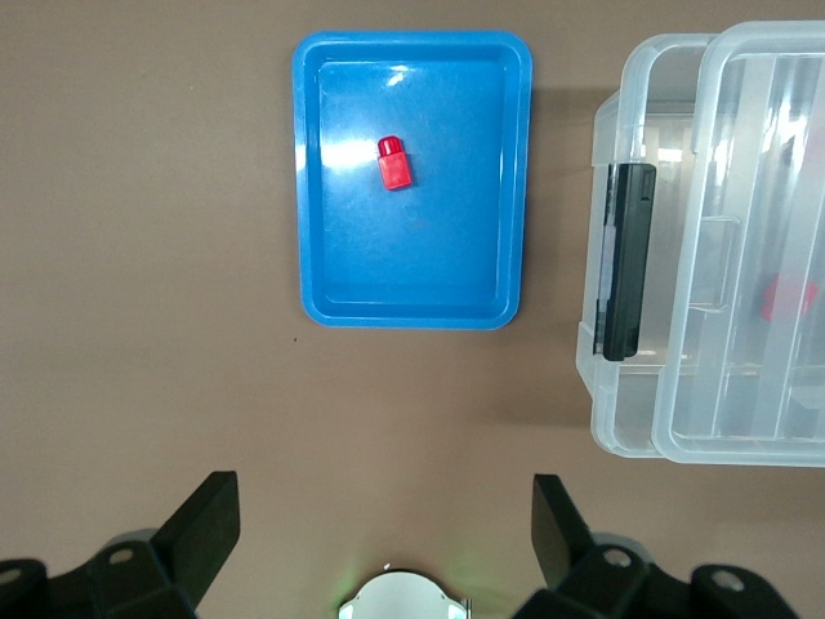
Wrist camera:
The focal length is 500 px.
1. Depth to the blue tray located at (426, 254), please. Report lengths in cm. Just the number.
61.7
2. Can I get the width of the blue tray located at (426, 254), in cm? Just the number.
26.3
